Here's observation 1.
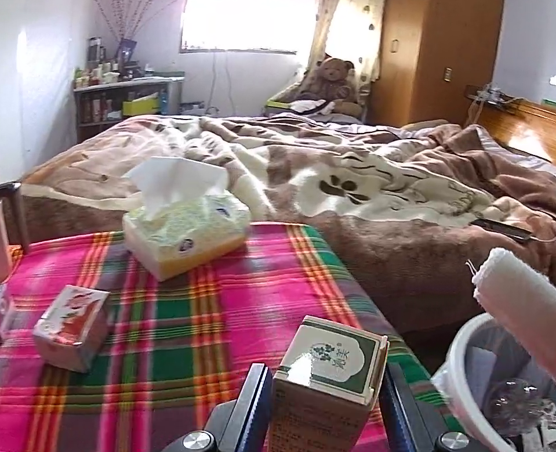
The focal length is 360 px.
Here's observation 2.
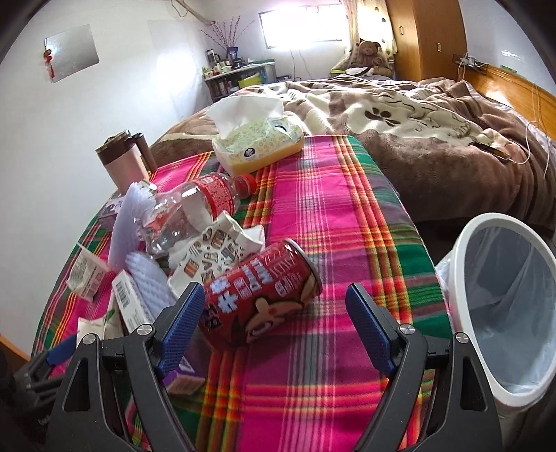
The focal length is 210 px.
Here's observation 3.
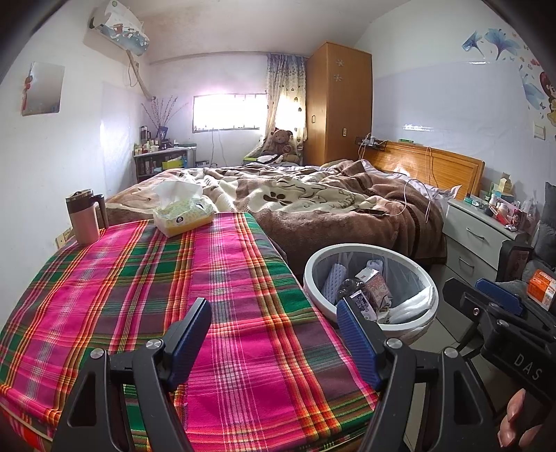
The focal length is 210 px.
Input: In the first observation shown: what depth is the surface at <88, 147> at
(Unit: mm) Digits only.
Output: 995
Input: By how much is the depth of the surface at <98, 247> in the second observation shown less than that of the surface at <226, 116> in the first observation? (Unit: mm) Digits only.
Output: 2357
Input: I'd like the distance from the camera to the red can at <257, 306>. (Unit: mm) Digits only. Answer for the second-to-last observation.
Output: 123
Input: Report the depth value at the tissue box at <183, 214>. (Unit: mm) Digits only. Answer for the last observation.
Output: 443
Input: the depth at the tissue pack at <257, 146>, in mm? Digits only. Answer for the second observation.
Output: 294
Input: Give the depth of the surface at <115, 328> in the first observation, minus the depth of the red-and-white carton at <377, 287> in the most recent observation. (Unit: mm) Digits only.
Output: -53
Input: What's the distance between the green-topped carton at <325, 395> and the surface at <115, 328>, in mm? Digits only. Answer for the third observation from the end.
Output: 274
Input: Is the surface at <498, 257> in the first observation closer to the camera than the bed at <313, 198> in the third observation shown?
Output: yes
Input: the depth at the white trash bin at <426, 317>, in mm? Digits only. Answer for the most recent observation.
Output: 232
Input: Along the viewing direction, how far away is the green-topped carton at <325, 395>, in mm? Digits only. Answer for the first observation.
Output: 89
